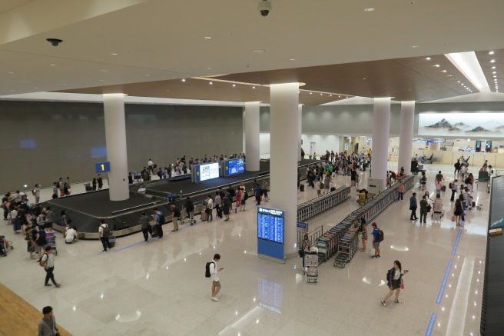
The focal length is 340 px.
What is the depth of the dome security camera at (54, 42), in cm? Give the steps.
Endpoints: (46, 40), (62, 40)
True span ~ 23.9 cm
Apparent span = 62 - 46 = 16 px
Distance = focal length * true span / apparent span = 340 * 23.9 / 16 = 507.9 cm
